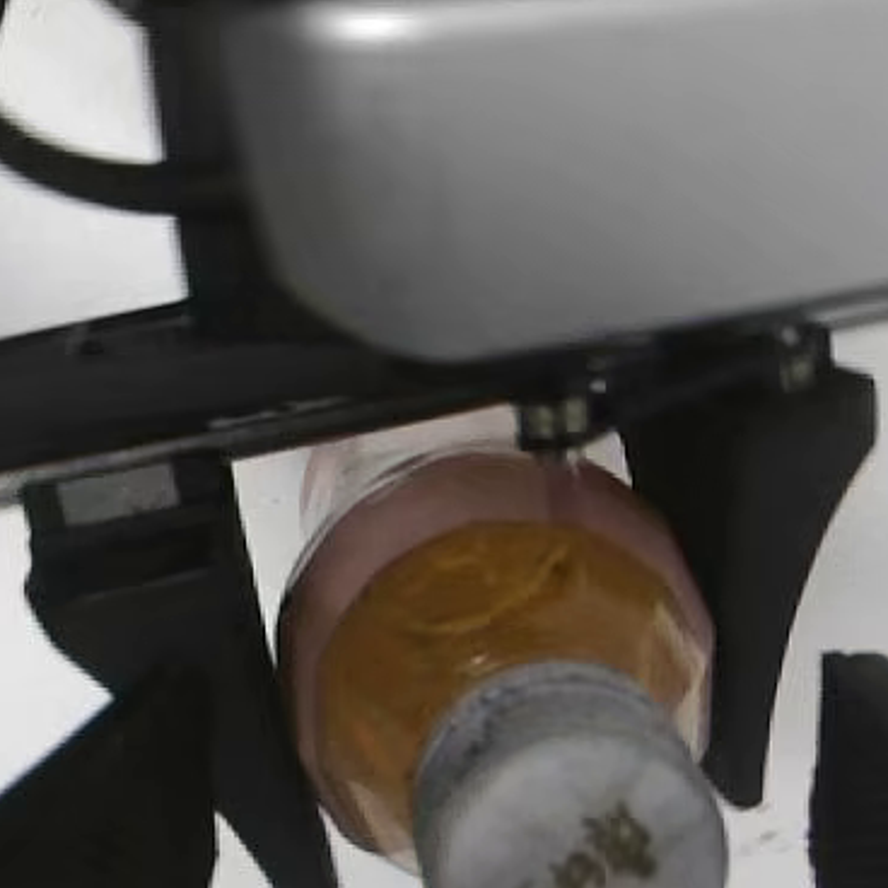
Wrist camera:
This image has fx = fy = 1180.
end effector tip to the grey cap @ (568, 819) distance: 0.6 in.
